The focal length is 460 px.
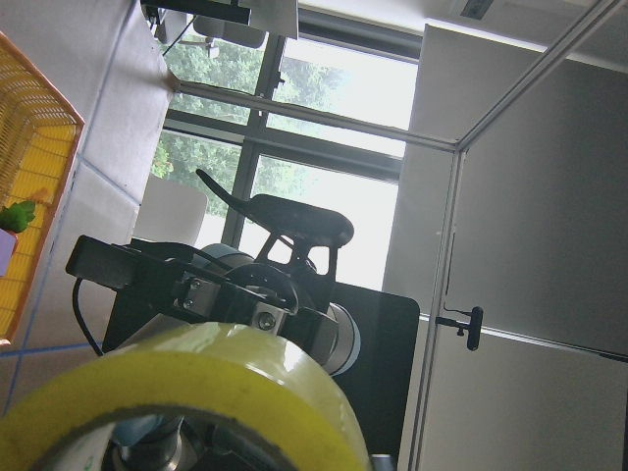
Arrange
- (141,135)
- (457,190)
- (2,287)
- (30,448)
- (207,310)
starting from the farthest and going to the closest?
(457,190)
(141,135)
(2,287)
(207,310)
(30,448)

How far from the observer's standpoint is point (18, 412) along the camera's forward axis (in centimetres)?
10.3

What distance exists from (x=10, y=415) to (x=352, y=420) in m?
0.083

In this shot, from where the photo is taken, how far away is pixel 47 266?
915 mm

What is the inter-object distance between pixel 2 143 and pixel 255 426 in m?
0.779

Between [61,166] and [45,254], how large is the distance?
0.213m

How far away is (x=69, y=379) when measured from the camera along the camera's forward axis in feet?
0.344

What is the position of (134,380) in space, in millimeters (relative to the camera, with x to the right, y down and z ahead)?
(-41, 32, 104)

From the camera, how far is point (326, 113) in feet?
4.580

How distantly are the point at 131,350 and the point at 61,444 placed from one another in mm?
25

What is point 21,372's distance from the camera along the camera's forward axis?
897mm

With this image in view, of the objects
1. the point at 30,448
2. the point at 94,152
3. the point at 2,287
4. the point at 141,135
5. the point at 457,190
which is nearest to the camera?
the point at 30,448

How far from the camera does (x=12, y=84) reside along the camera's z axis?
0.664m

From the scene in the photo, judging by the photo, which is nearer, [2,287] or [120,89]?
[2,287]

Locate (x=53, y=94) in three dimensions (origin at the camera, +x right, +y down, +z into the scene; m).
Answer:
(-0.407, -0.224, 0.710)

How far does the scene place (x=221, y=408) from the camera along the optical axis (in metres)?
0.101

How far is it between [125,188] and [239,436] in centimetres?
123.0

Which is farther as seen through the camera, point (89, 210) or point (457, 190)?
point (457, 190)

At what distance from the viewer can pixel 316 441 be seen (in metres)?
0.101

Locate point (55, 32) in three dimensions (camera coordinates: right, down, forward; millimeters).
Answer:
(-446, -354, 781)

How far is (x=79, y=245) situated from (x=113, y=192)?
1004 millimetres

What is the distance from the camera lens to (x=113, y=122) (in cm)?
107.2

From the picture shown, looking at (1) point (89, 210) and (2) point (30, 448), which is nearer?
(2) point (30, 448)
